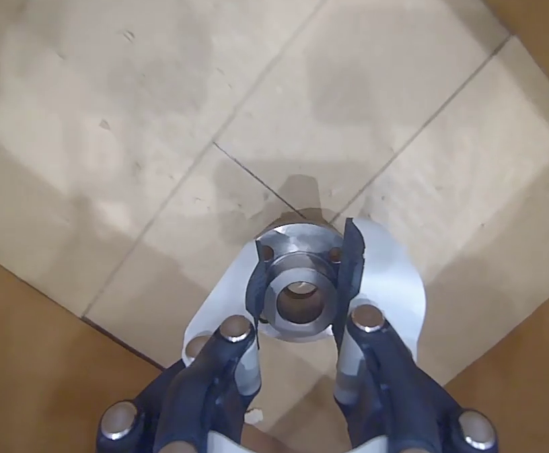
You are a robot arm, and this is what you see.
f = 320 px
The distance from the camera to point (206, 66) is 13 cm.
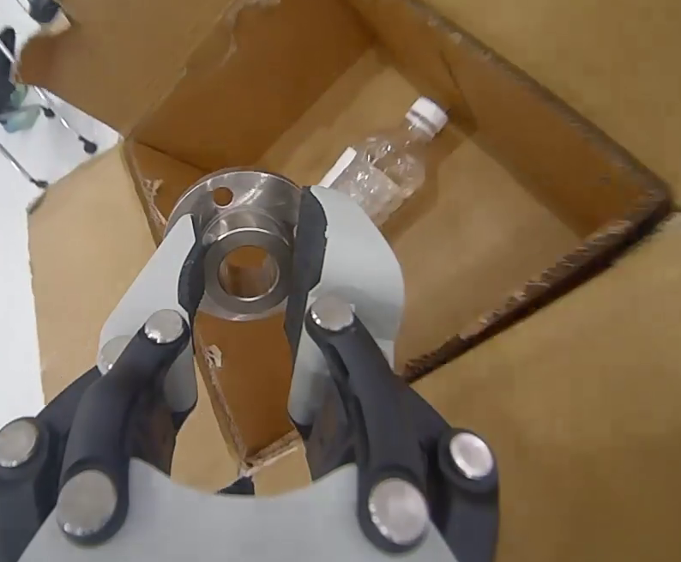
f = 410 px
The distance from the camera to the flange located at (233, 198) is 12 cm.
